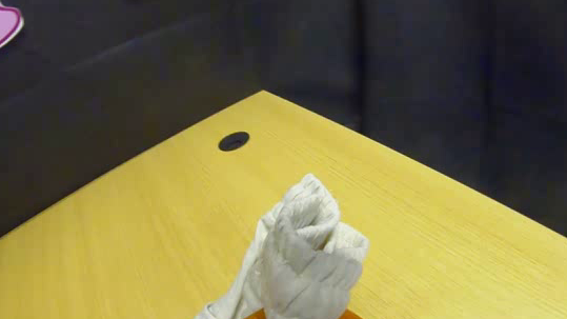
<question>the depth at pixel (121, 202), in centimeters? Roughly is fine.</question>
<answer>42 centimeters</answer>
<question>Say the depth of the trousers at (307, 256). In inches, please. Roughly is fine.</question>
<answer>4 inches</answer>
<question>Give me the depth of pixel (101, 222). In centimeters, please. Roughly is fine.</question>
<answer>39 centimeters</answer>
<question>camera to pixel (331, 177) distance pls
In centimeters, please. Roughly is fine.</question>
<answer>36 centimeters</answer>
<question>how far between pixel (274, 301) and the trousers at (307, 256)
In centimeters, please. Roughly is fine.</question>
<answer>2 centimeters</answer>
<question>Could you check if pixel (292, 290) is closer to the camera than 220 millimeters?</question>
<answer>Yep</answer>
